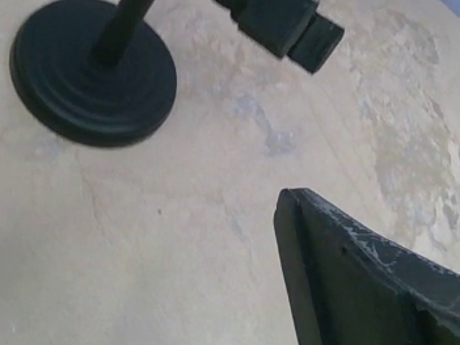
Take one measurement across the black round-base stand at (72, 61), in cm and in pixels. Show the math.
Actual size ≈ 10.8 cm
Opposite edges: (17, 33), (168, 112)
Size in pixels = √((168 - 17)² + (112 - 33)²) = 170 px
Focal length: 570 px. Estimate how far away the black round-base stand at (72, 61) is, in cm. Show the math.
Distance = focal length × actual size / size in pixels = 570 × 10.8 / 170 = 36.2 cm
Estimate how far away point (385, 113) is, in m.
0.495
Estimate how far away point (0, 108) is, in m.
0.336
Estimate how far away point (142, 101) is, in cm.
36.4
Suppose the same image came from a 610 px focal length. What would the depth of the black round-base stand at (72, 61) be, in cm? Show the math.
Distance = focal length × actual size / size in pixels = 610 × 10.8 / 170 = 38.8 cm
